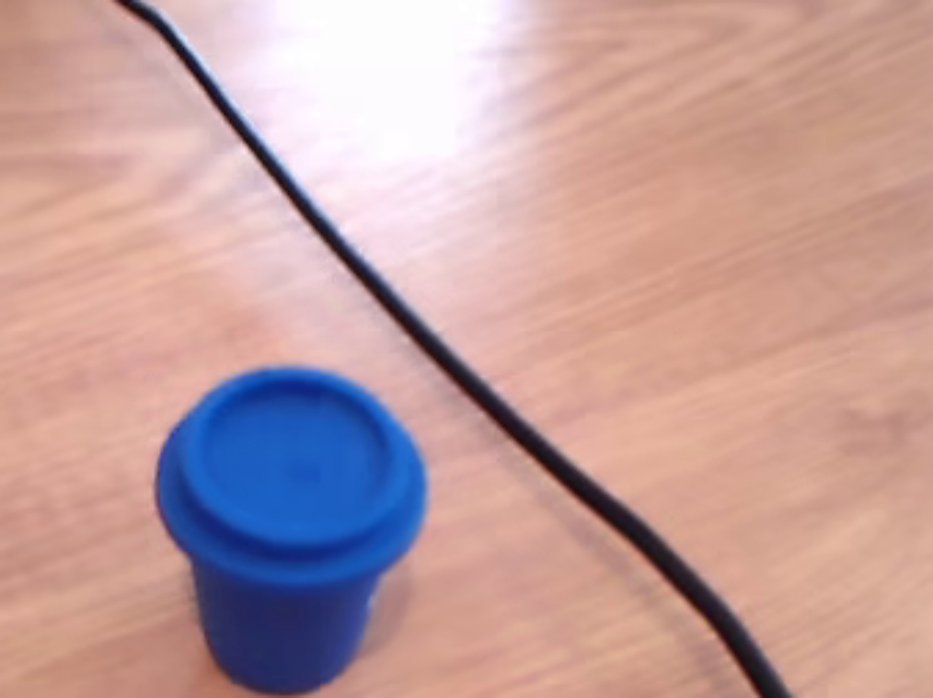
the blue coffee capsule - width = 3cm
distance camera to the blue coffee capsule = 16cm
